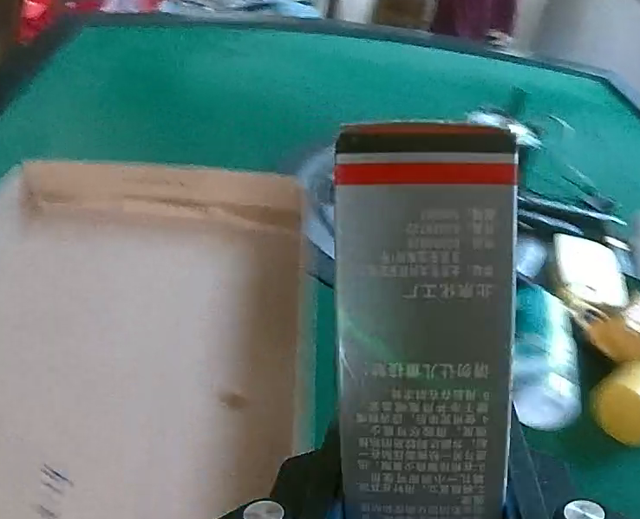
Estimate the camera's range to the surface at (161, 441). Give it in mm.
229 mm, roughly.
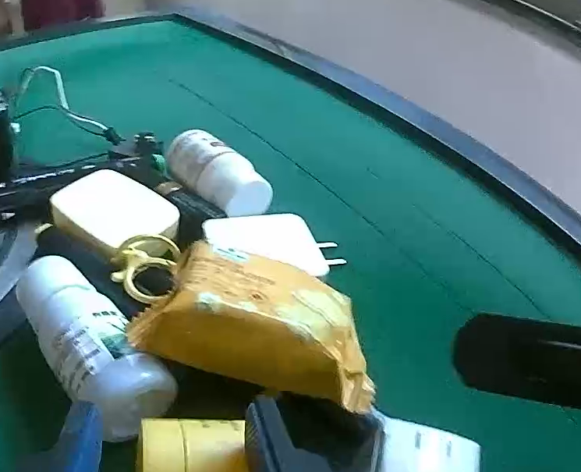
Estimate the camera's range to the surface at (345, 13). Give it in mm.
1234 mm, roughly.
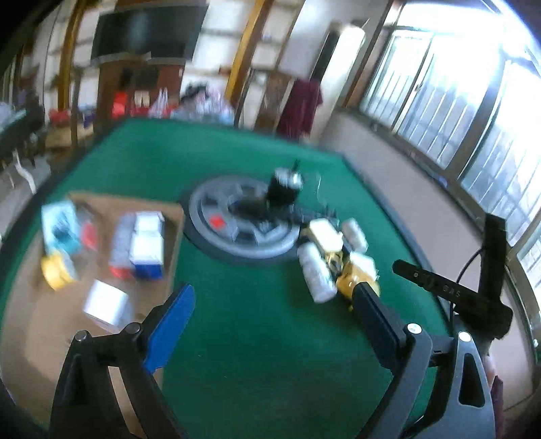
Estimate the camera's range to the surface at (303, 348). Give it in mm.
207 mm, roughly.
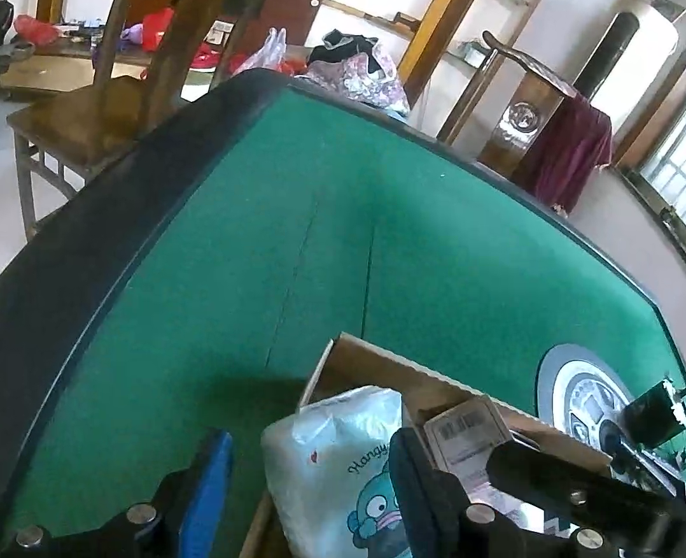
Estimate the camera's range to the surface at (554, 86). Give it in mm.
950 mm, roughly.
